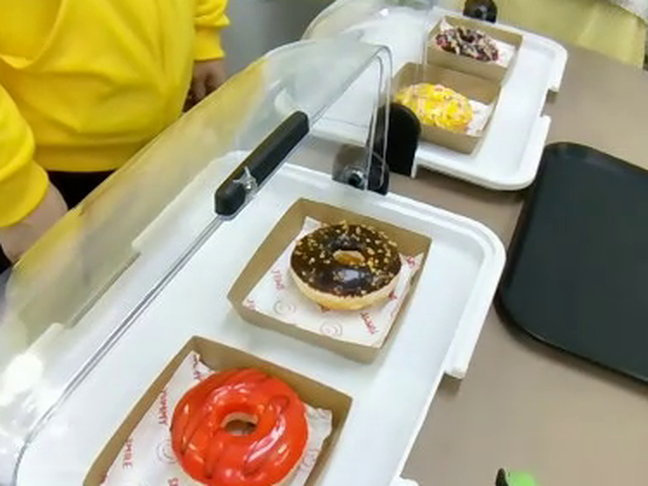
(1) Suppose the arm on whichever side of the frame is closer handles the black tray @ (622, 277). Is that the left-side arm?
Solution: no
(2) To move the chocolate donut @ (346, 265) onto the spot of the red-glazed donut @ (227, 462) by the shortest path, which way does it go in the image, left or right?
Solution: left
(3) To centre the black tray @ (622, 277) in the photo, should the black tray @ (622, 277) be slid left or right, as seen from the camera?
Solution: left
